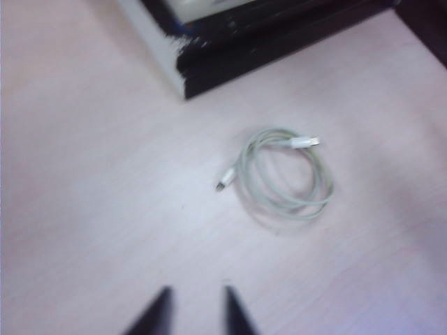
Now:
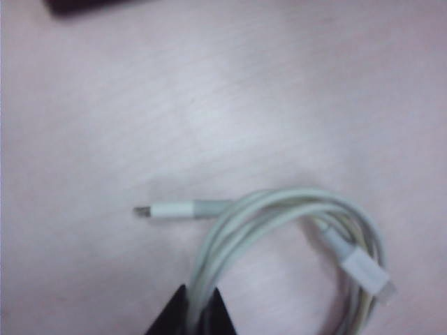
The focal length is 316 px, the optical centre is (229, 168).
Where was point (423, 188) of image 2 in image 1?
[348, 143]
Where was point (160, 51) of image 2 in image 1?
[226, 102]
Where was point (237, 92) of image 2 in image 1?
[258, 113]
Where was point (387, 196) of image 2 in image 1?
[332, 148]
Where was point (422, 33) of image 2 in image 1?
[331, 82]
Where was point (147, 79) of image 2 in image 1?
[222, 112]
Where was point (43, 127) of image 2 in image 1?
[188, 133]
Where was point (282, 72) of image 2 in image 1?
[274, 104]
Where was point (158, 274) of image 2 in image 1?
[240, 185]
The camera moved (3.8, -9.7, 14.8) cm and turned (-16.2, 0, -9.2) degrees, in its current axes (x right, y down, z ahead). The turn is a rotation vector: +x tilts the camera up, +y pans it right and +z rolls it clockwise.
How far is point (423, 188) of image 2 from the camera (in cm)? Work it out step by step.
In image 1: (348, 143)
Lens distortion: small
Corrected for the turn = (348, 143) rotated by (16.2, 0, 9.2) degrees = (365, 70)
Disparity in y = 70 − 188 = -118 px
Pixels from centre = 70 − 168 = -98 px
Depth = (focal length × move down − pixels from centre × move ahead) / disparity = (316 × (-9.7) − (-98) × 14.8) / (-118) = (-3065.2 − (-1450.4)) / (-118) = -1614.8 / (-118) = 13.7 cm
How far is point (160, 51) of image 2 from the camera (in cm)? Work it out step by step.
In image 1: (226, 102)
Lens distortion: small
Corrected for the turn = (226, 102) rotated by (16.2, 0, 9.2) degrees = (245, 1)
Disparity in x = 245 − 160 = 85 px
Pixels from centre = 245 − 229 = 16 px
Depth = (focal length × move right − pixels from centre × move ahead) / disparity = (316 × 3.8 − 16 × 14.8) / 85 = (1200.8 − 236.8) / 85 = 964 / 85 = 11.3 cm
